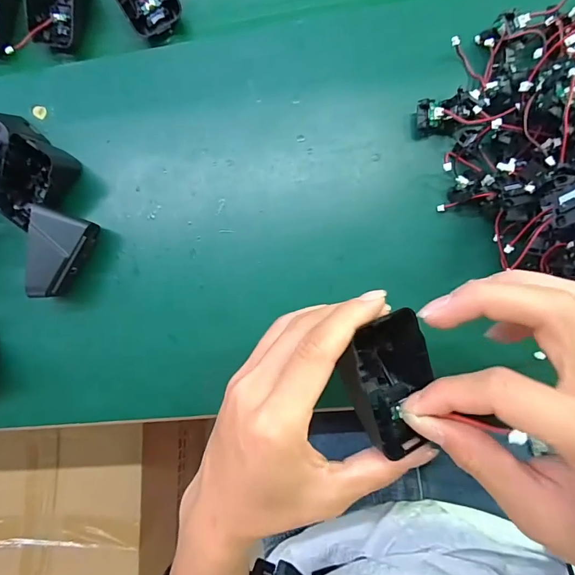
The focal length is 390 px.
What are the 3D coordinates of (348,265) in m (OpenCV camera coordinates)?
(0.044, -0.018, 0.294)

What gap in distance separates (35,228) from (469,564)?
0.419 meters

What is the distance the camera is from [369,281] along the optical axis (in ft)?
0.962

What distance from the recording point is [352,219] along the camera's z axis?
295 mm

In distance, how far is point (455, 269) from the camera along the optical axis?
0.289m

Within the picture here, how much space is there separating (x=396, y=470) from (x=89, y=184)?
11.68 inches

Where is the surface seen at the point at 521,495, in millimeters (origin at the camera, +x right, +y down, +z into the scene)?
(98, 87, 175)

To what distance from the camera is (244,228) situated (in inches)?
11.83

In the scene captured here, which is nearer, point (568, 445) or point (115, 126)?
point (568, 445)

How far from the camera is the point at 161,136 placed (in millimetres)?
306

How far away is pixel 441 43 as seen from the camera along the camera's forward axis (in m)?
0.292

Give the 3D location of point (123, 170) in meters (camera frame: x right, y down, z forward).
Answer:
(-0.135, -0.096, 0.306)

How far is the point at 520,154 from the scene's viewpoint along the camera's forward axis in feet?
0.867

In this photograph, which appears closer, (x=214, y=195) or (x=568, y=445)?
(x=568, y=445)

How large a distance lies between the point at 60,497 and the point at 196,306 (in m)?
0.565

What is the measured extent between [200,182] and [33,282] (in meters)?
0.141

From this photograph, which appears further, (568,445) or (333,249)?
(333,249)

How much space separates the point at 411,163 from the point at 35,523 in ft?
2.586

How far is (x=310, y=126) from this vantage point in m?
0.295

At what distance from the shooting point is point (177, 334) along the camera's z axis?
300 millimetres

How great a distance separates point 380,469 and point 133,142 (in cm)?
29.1
